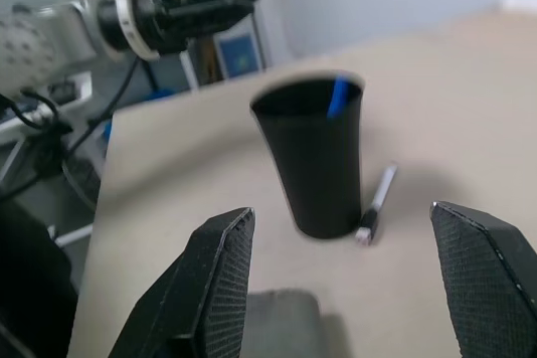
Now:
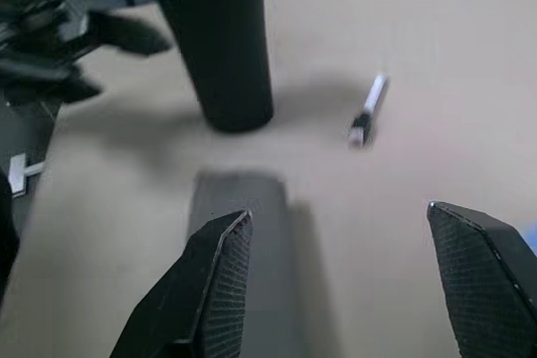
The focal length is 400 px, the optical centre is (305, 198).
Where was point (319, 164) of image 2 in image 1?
[330, 267]
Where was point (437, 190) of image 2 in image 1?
hidden
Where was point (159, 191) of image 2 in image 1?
hidden
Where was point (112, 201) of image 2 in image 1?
hidden
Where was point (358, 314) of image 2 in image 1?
out of view
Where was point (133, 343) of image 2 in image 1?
on the gripper
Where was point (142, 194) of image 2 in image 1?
hidden
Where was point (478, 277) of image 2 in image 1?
on the gripper
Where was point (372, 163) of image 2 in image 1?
[383, 263]
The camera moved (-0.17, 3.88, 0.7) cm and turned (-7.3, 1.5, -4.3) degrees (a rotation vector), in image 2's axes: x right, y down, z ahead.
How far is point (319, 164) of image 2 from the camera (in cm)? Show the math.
Same point in image 1: (330, 267)
Lens distortion: small
With the camera's turn undone = (330, 267) rotated by (7.3, -1.5, 4.3) degrees = (316, 217)
Parallax in y = 217 - 164 = 53 px
Pixels from centre = 217 - 198 = 19 px
Depth = (focal length * move down - pixels from centre * move ahead) / parallax = (400 * 3.88 - 19 * 0.7) / 53 = (1552 - 13.3) / 53 = 1538.7 / 53 = 29.0 cm
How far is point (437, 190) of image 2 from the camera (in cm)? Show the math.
Same point in image 1: hidden, so can't triangulate
Depth ≈ 25.8 cm
